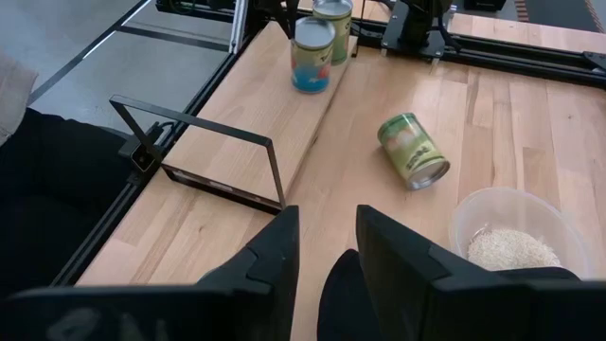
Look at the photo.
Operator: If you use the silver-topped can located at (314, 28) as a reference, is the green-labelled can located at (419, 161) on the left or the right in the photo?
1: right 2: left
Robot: 1
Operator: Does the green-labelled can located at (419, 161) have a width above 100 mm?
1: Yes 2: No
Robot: 2
